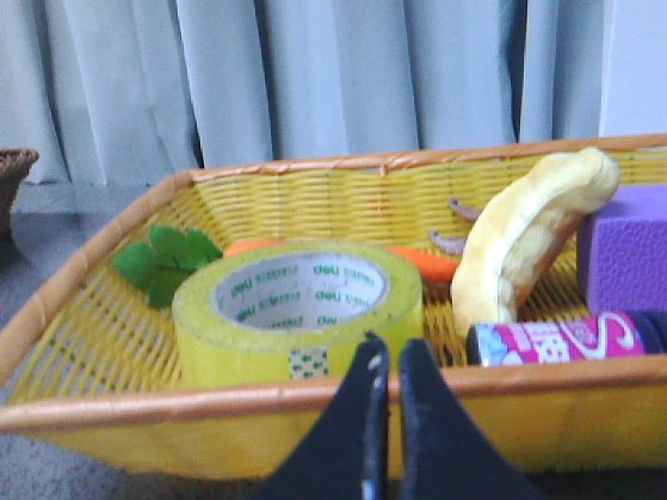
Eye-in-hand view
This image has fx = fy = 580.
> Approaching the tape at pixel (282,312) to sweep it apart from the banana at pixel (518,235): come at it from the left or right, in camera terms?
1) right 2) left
1
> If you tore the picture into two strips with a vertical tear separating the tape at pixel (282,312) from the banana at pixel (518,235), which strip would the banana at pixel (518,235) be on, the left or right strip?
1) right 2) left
1
